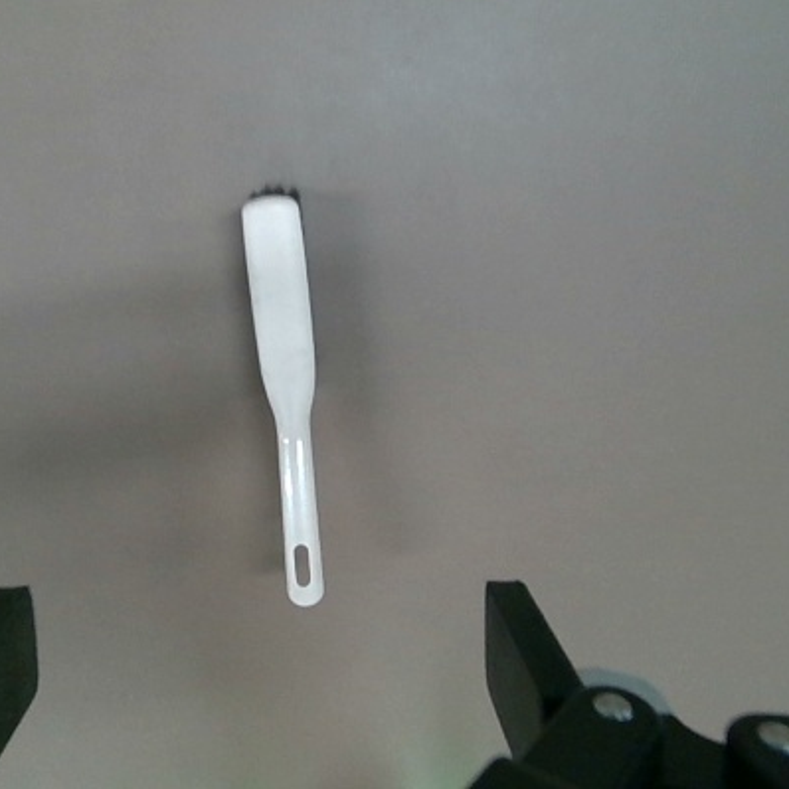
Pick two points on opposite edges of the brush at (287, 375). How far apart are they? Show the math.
True size ≈ 30.0 cm
Edges: (268, 193), (313, 604)
Apparent size = √((313 − 268)² + (604 − 193)²) = 413 px
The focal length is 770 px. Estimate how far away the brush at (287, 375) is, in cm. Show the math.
Depth = focal length × true size / apparent size = 770 × 30.0 / 413 = 55.9 cm
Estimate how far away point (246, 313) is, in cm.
56.7
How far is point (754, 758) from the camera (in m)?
0.10
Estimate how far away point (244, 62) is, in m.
0.52
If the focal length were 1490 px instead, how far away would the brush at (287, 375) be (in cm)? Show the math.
Depth = focal length × true size / apparent size = 1490 × 30.0 / 413 = 108.2 cm
